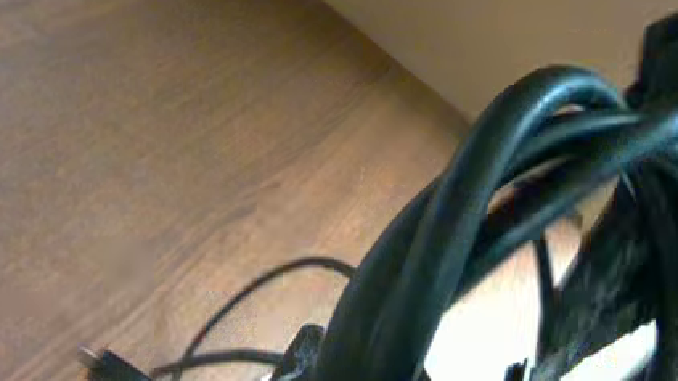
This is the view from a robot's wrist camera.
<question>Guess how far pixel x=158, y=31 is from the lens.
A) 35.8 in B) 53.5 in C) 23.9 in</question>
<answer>C</answer>
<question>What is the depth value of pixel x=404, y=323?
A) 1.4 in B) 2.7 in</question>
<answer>B</answer>
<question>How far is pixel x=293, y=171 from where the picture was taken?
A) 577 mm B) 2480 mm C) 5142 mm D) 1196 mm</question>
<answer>A</answer>
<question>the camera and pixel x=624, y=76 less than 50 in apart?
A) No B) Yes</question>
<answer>B</answer>
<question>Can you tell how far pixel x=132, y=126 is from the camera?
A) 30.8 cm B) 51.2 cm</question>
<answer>B</answer>
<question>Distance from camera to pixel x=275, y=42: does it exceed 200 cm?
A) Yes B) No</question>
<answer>B</answer>
